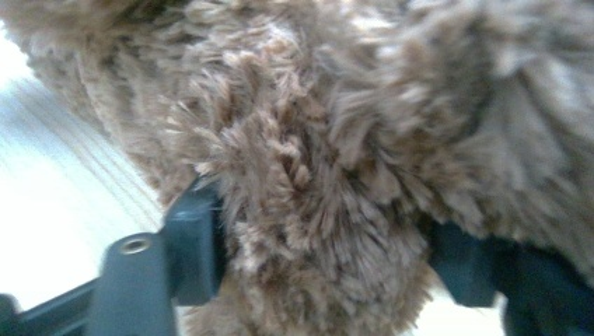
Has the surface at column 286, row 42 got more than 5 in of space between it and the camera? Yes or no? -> no
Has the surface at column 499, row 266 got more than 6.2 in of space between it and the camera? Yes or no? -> no
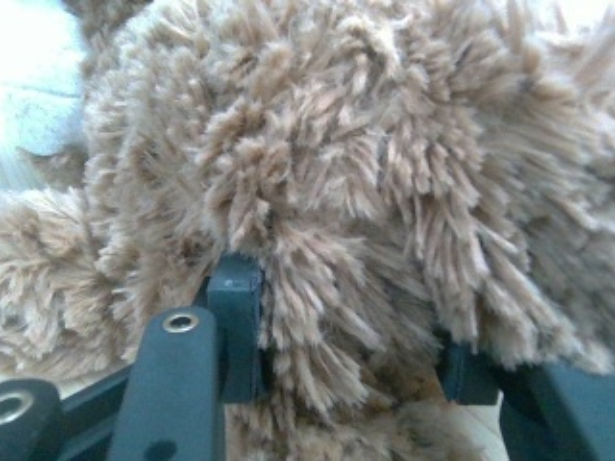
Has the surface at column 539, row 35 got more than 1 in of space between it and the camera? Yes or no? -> yes
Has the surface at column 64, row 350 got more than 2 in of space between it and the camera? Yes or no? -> yes
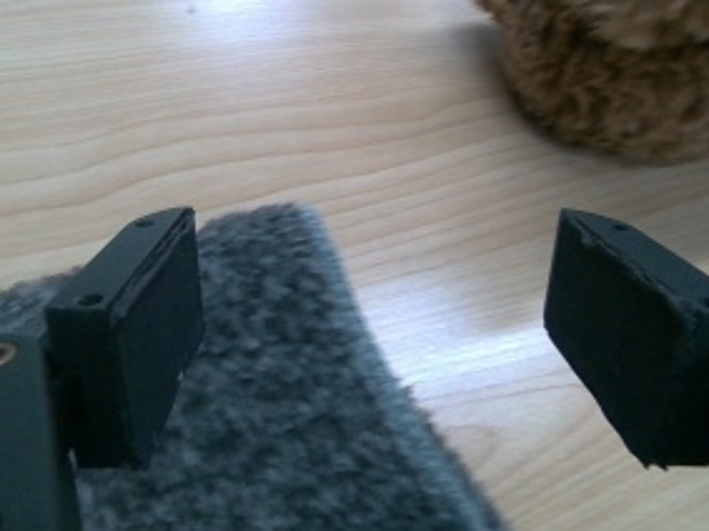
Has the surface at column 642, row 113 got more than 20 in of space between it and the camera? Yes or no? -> no
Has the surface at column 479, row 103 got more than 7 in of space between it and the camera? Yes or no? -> yes
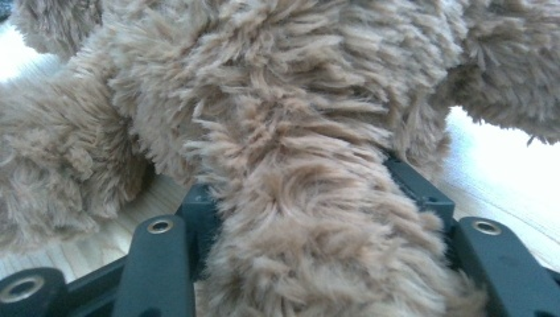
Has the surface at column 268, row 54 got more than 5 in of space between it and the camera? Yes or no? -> no
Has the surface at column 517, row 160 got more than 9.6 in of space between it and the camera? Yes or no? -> no
